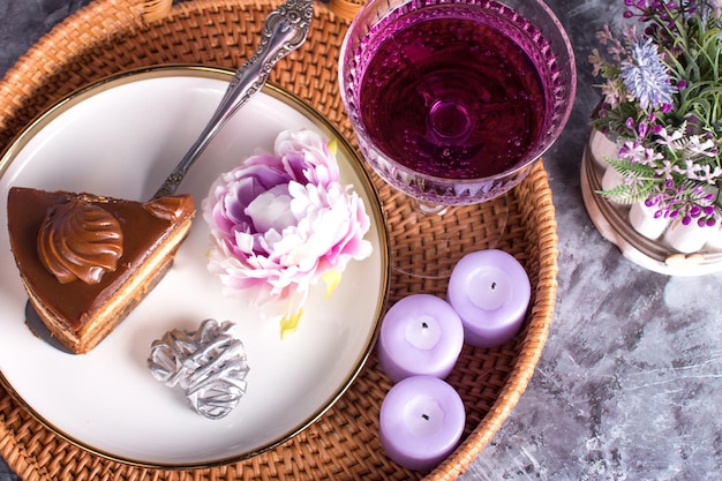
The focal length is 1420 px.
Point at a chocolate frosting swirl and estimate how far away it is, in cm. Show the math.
Pixel: (80, 241)
Endpoints: (38, 232), (121, 253)
Size in pixels = √((121 − 38)² + (253 − 232)²) = 86 px
Physical size ≈ 4.3 cm
Distance = focal length × physical size / size in pixels = 1420 × 4.3 / 86 = 71.0 cm
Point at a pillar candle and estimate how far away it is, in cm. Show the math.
Pixel: (489, 297)
Endpoints: (487, 250), (491, 346)
Size in pixels = √((491 − 487)² + (346 − 250)²) = 96 px
Physical size ≈ 5.2 cm
Distance = focal length × physical size / size in pixels = 1420 × 5.2 / 96 = 76.9 cm
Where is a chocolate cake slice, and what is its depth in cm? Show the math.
Pixel: (91, 256)
Endpoints: (22, 277), (188, 226)
Size in pixels = √((188 − 22)² + (277 − 226)²) = 174 px
Physical size ≈ 8.9 cm
Distance = focal length × physical size / size in pixels = 1420 × 8.9 / 174 = 72.6 cm
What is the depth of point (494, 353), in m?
0.78
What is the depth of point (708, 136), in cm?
71.0
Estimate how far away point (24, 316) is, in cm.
74.9
